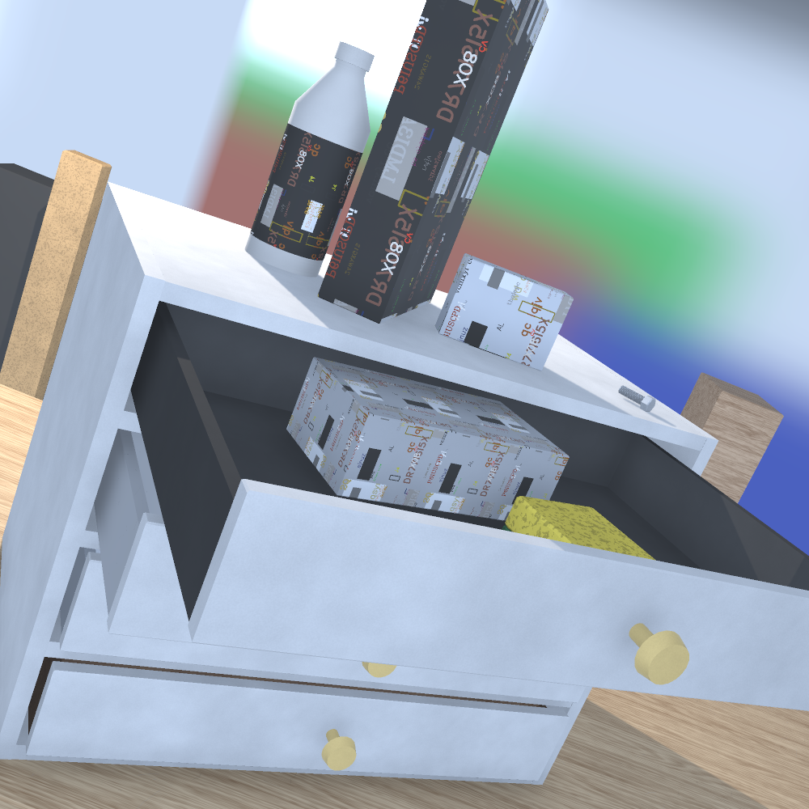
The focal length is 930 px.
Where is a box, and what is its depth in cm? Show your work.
Location: (503, 312)
Edges: (448, 292), (557, 334)
Size in pixels = √((557 - 448)² + (334 - 292)²) = 117 px
True size ≈ 9.7 cm
Distance = focal length × true size / size in pixels = 930 × 9.7 / 117 = 77.1 cm
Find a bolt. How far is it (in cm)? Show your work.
Location: (641, 400)
Edges: (618, 389), (653, 406)
Size in pixels = √((653 - 618)² + (406 - 389)²) = 39 px
True size ≈ 3.5 cm
Distance = focal length × true size / size in pixels = 930 × 3.5 / 39 = 83.5 cm
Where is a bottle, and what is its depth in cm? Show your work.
Location: (314, 167)
Edges: (280, 267), (356, 47)
Size in pixels = √((356 - 280)² + (267 - 47)²) = 233 px
True size ≈ 18.3 cm
Distance = focal length × true size / size in pixels = 930 × 18.3 / 233 = 73.0 cm
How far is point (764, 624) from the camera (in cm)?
51.6
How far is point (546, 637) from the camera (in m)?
0.461
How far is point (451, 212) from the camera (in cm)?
79.3
